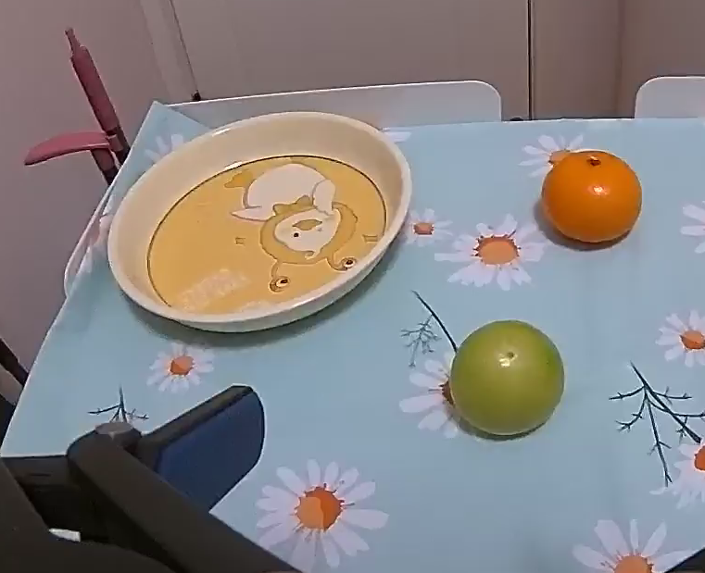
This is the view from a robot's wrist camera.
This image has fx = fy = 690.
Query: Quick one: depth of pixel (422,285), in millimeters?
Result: Approximately 406 millimeters.
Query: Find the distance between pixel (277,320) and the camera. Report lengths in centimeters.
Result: 38.1 centimeters.
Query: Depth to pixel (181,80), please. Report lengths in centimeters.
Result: The camera is 150.3 centimeters from pixel (181,80).
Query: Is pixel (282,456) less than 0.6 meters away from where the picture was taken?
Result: yep
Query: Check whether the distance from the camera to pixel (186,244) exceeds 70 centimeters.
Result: nope
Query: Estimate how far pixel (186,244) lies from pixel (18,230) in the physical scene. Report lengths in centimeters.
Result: They're about 70.4 centimeters apart.
